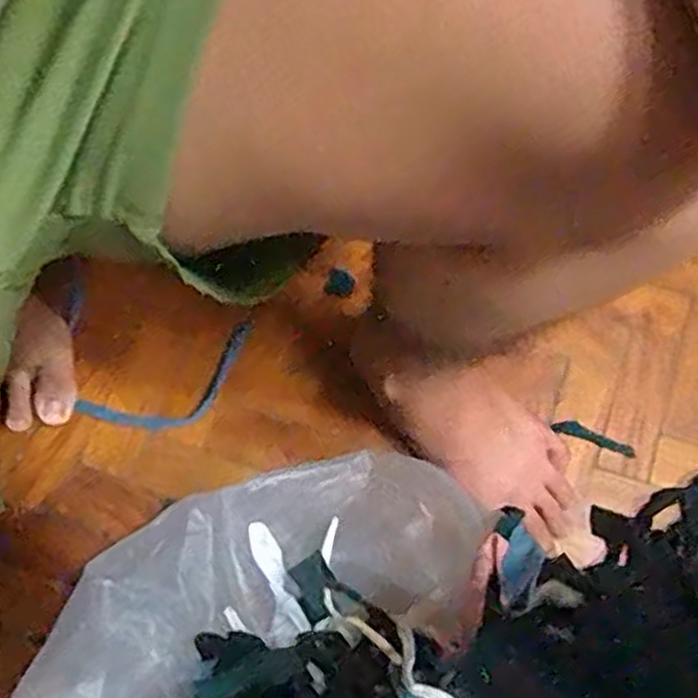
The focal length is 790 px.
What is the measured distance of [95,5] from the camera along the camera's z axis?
318 mm

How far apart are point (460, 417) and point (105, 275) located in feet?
1.117

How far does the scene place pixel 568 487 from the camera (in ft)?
2.066

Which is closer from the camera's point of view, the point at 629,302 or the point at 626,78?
the point at 626,78

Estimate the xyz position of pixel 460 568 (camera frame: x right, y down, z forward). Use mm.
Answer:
(70, 138, 486)

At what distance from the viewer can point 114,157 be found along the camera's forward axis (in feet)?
1.154

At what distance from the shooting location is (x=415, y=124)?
25.8cm

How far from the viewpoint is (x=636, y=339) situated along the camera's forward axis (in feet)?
2.264

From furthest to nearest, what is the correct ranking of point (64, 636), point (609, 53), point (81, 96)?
point (64, 636) → point (81, 96) → point (609, 53)

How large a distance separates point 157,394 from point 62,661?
0.281 m

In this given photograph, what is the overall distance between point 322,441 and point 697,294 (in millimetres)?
365

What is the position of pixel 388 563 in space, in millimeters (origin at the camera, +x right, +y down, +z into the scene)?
(26, 139, 503)

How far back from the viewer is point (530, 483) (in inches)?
24.29

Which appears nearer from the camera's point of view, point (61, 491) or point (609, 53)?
point (609, 53)

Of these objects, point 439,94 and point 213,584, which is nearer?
point 439,94

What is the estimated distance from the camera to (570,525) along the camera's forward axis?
619mm

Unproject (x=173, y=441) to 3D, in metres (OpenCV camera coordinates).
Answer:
(-0.147, 0.079, 0.671)

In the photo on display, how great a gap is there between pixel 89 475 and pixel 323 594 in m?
0.257

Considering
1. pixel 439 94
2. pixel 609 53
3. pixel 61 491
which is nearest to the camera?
pixel 609 53

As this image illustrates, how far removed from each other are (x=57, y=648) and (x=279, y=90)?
1.103ft

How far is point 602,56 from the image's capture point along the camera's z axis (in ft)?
0.707

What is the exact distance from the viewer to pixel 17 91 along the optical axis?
343mm

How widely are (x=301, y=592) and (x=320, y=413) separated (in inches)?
7.51
